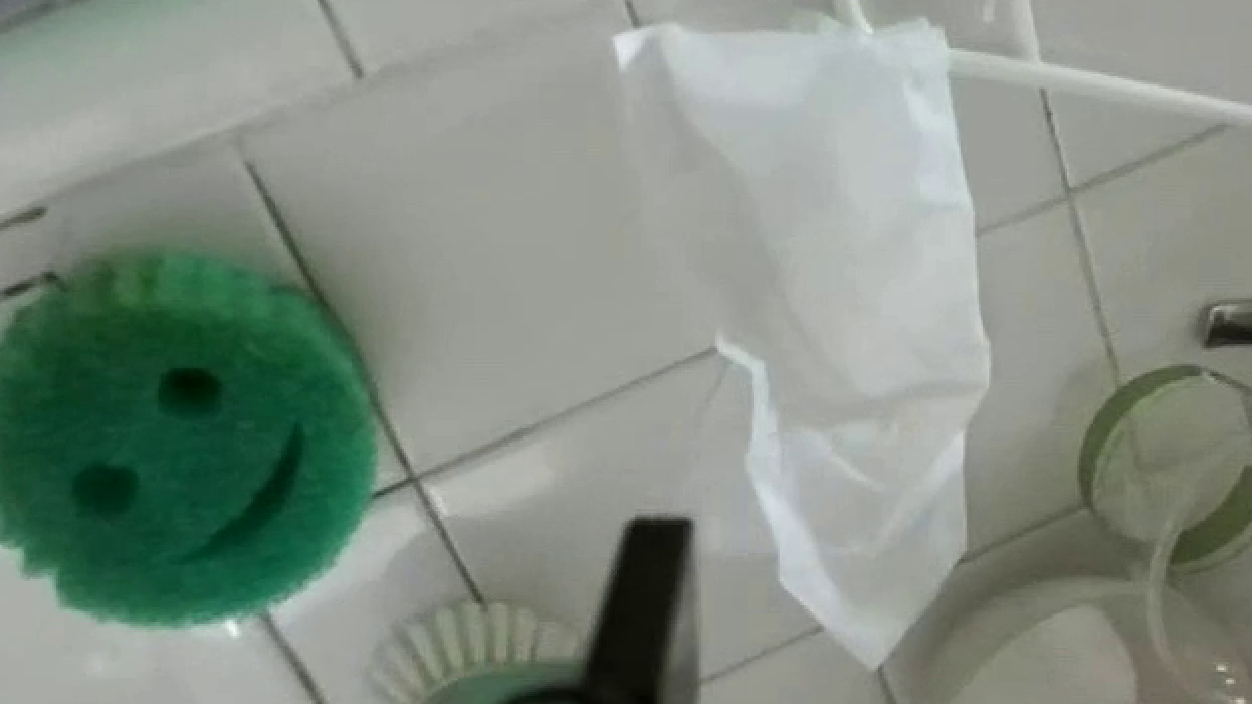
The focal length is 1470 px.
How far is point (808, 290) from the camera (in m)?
0.44
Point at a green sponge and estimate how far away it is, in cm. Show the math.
Pixel: (163, 417)
Endpoints: (169, 254), (169, 624)
Span in pixels = 624 - 254 = 370 px
Actual span: about 9.8 cm
Distance = focal length * actual span / span in pixels = 1470 * 9.8 / 370 = 38.9 cm
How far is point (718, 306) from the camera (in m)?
0.43
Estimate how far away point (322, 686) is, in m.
0.46
